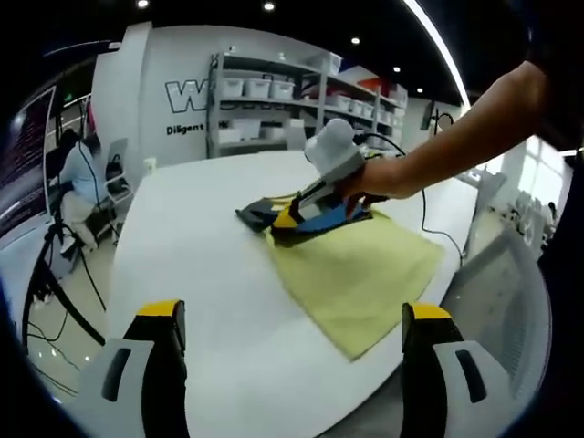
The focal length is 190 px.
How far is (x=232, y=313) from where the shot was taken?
0.22 metres

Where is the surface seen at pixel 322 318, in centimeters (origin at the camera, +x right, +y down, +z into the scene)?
(3.5, 12.9, 22.4)

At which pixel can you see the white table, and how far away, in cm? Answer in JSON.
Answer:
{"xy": [201, 265], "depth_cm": 29.0}

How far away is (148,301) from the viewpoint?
0.662 ft

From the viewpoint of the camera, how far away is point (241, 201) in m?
0.52

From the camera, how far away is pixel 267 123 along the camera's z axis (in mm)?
2760

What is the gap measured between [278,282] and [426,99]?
672.6 cm

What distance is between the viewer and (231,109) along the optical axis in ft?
7.64

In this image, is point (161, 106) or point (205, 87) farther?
point (205, 87)

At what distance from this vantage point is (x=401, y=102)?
3.95 m

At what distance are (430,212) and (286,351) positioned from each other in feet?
2.11

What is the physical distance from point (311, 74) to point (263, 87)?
1020 mm

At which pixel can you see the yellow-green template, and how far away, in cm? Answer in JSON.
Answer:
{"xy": [360, 274], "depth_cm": 30.2}

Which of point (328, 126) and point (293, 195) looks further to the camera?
point (293, 195)

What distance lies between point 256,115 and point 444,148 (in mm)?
2922

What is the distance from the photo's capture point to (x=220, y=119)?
231.0 cm

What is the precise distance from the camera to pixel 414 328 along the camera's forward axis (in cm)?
7.2

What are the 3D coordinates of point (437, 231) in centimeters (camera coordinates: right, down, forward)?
(40.9, 3.8, 45.0)

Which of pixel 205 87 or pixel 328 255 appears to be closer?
pixel 328 255
